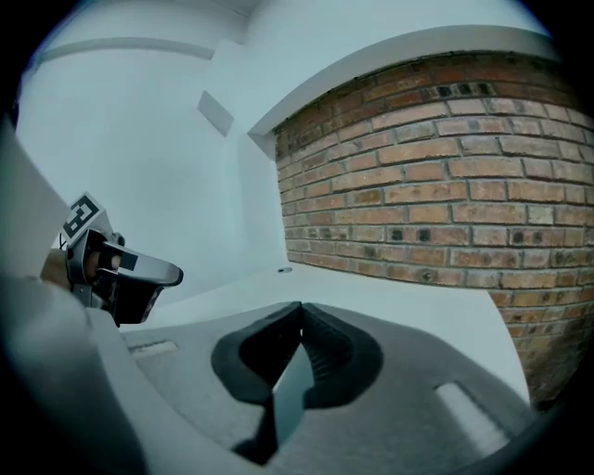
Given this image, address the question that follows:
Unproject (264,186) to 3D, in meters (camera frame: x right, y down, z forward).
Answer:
(-0.162, -0.237, 0.660)

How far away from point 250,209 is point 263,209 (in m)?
0.066

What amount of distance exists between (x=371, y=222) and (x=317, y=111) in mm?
494

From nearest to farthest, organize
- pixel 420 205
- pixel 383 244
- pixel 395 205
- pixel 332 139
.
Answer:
pixel 420 205 → pixel 395 205 → pixel 383 244 → pixel 332 139

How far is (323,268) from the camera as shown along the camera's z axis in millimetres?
583

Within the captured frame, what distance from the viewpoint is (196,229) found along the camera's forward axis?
562mm

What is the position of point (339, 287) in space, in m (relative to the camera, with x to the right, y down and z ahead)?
(0.131, 0.168, 0.421)

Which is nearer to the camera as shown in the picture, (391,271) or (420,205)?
(420,205)

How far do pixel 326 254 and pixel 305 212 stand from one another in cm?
19.8

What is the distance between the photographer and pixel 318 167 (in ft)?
1.708

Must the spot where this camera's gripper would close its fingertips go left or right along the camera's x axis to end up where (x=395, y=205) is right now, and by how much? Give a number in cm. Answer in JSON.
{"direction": "right", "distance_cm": 29.3}

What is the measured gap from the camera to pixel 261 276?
0.567 metres

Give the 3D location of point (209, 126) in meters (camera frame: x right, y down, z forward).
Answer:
(-0.473, -0.575, 0.566)

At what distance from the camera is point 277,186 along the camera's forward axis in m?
0.703

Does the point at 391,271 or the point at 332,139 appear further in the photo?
the point at 332,139

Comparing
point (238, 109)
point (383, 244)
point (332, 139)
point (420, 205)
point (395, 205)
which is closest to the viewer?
point (420, 205)

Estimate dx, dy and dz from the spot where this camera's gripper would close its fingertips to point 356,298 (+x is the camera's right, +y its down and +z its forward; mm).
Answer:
(166, 121, 239)

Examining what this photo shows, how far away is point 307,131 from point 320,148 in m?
0.117

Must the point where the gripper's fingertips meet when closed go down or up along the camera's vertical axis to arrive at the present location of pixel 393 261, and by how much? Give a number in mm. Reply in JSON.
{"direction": "down", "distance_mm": 31}

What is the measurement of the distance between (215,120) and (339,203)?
762 mm

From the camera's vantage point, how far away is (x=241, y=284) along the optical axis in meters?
0.506

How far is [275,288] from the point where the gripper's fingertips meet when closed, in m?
0.381

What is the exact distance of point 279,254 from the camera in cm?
71.7

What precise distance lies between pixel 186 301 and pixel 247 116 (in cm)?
80.5

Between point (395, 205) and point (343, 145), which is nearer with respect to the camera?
point (395, 205)

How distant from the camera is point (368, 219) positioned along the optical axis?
0.426m

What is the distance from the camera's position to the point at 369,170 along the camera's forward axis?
0.393m
